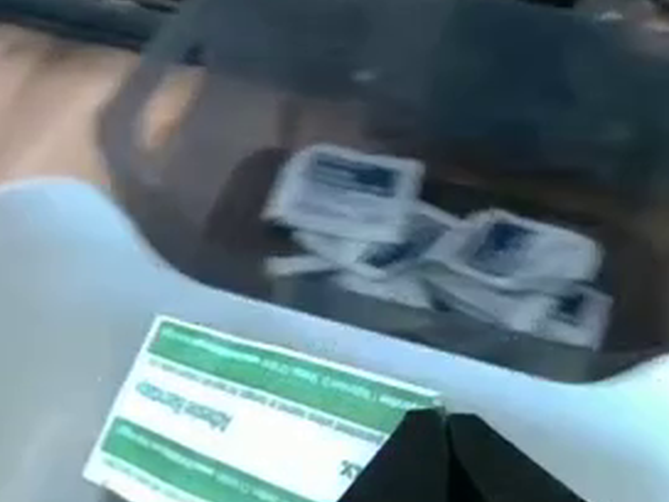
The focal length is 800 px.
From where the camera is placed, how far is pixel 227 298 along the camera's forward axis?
0.203 metres

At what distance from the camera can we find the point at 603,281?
0.290 m

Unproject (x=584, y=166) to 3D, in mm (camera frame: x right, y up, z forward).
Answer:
(103, 34, 325)

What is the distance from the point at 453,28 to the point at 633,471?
184mm

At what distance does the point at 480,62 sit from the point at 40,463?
0.212 m

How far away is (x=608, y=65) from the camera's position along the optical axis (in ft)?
0.965

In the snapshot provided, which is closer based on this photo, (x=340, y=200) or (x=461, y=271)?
(x=461, y=271)

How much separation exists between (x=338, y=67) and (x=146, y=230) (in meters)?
0.163

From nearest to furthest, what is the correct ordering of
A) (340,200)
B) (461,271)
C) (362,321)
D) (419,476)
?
(419,476), (362,321), (461,271), (340,200)

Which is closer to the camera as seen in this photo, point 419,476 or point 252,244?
point 419,476

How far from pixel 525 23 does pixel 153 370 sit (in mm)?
188

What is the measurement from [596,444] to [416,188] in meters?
0.148

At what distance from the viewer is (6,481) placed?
21.1 cm

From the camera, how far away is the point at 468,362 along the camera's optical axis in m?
0.193

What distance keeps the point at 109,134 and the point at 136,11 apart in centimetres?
19.0

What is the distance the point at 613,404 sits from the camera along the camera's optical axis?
18.6 centimetres

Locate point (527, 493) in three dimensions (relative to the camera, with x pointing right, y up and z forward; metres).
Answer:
(0.019, -0.024, 0.077)

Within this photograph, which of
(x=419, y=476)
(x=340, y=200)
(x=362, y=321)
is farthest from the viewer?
(x=340, y=200)

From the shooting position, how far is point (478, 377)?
19.4cm

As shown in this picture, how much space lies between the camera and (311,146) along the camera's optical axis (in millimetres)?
334

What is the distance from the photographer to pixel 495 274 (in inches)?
11.34

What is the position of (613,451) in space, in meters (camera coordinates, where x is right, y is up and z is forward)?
(0.071, -0.051, 0.194)
